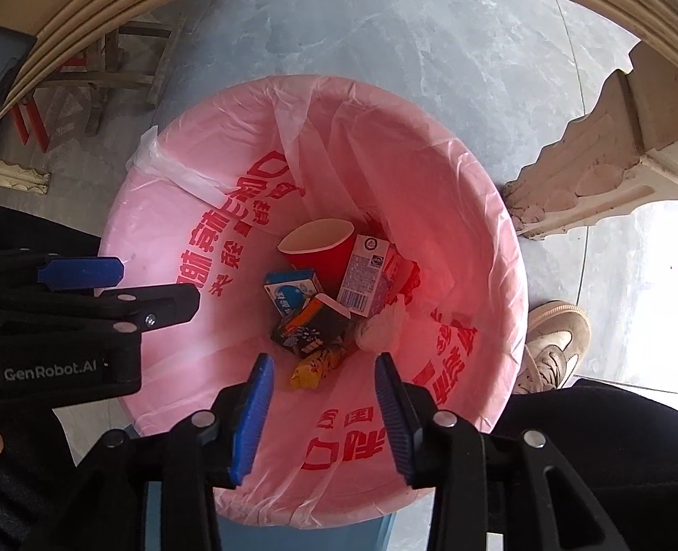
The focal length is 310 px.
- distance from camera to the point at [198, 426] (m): 0.068
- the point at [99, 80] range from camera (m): 0.432
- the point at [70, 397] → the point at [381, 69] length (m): 0.520
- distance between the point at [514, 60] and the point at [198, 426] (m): 0.601
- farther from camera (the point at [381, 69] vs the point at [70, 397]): point at [381, 69]
